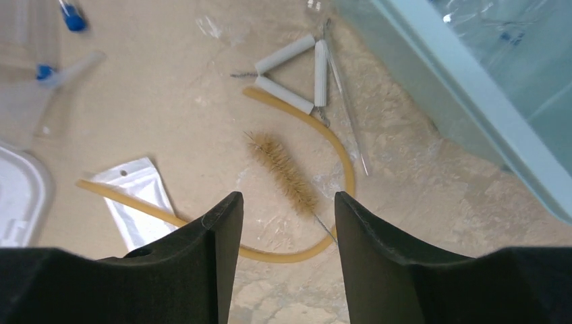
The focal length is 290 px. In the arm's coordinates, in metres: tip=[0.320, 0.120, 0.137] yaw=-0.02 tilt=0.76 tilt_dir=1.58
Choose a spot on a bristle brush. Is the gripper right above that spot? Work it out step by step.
Bristle brush: at (267, 148)
Where the gripper would land: (292, 164)
Error right in the image ≈ -0.023 m
Error up in the image ≈ 0.016 m
Image right, in the arm's axes = (cos(yaw), sin(yaw)) = (cos(-0.02), sin(-0.02)) = (1.000, -0.020)
Image up, in the arm's axes = (-sin(yaw), cos(yaw)) = (0.020, 1.000)
Move = error right × image right + error up × image up = -0.023 × (1.000, -0.020) + 0.016 × (0.020, 1.000) = (-0.023, 0.016) m
New position = tip + move = (0.320, 0.120) + (-0.023, 0.016) = (0.297, 0.136) m
Length of the move = √((-0.023)² + 0.016²) = 0.028 m
Lined up (within 0.02 m)? 0.028 ≥ 0.02, so no
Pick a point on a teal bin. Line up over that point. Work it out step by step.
Teal bin: at (489, 36)
Where the gripper would land: (292, 164)
Error right in the image ≈ 0.167 m
Error up in the image ≈ 0.111 m
Image right, in the arm's axes = (cos(yaw), sin(yaw)) = (cos(-0.02), sin(-0.02)) = (1.000, -0.020)
Image up, in the arm's axes = (-sin(yaw), cos(yaw)) = (0.020, 1.000)
Move = error right × image right + error up × image up = 0.167 × (1.000, -0.020) + 0.111 × (0.020, 1.000) = (0.169, 0.108) m
New position = tip + move = (0.320, 0.120) + (0.169, 0.108) = (0.489, 0.228) m
Length of the move = √(0.169² + 0.108²) = 0.201 m
Lined up to begin with (within 0.02 m)? 0.201 ≥ 0.02, so no
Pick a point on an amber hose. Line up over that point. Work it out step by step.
Amber hose: at (106, 192)
Where the gripper would land: (292, 164)
Error right in the image ≈ -0.180 m
Error up in the image ≈ -0.027 m
Image right, in the arm's axes = (cos(yaw), sin(yaw)) = (cos(-0.02), sin(-0.02)) = (1.000, -0.020)
Image up, in the arm's axes = (-sin(yaw), cos(yaw)) = (0.020, 1.000)
Move = error right × image right + error up × image up = -0.180 × (1.000, -0.020) + (-0.027) × (0.020, 1.000) = (-0.181, -0.023) m
New position = tip + move = (0.320, 0.120) + (-0.181, -0.023) = (0.139, 0.097) m
Length of the move = √((-0.181)² + (-0.023)²) = 0.182 m
Lined up to begin with (within 0.02 m)? 0.182 ≥ 0.02, so no
